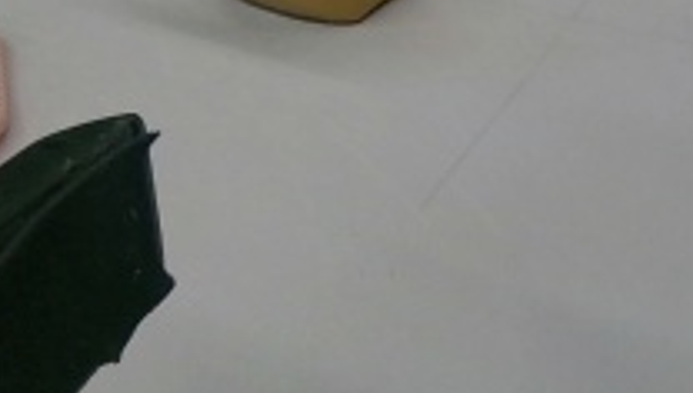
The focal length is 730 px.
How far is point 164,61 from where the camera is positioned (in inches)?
10.99

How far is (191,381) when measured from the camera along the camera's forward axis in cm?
16.9

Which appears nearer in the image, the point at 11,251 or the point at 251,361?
the point at 11,251

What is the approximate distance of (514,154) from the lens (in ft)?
0.72

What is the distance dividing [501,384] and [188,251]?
0.09 metres

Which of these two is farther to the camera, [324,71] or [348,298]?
[324,71]

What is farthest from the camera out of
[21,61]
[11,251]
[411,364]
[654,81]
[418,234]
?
[21,61]

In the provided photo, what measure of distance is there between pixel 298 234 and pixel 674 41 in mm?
170

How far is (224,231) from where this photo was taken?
0.20 meters

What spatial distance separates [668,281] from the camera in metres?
0.17

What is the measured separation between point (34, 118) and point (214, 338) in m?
0.12

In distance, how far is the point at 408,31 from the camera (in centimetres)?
28.6

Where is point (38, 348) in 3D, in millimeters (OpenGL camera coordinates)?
(-28, -14, -73)

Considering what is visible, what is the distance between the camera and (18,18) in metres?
0.32

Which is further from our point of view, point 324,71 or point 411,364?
point 324,71

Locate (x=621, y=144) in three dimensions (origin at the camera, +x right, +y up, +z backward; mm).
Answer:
(87, 16, -219)

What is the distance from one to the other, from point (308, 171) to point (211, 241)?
3.7 centimetres

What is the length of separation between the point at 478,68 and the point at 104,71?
0.449 feet

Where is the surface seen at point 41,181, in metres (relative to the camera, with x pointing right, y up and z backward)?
(-0.030, 0.002, -0.077)

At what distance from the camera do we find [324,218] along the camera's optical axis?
0.676ft

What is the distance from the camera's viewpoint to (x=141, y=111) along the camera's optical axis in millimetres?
255

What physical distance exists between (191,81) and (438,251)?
0.12 metres

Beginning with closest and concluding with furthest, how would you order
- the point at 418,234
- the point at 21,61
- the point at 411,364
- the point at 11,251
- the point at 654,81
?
1. the point at 11,251
2. the point at 411,364
3. the point at 418,234
4. the point at 654,81
5. the point at 21,61
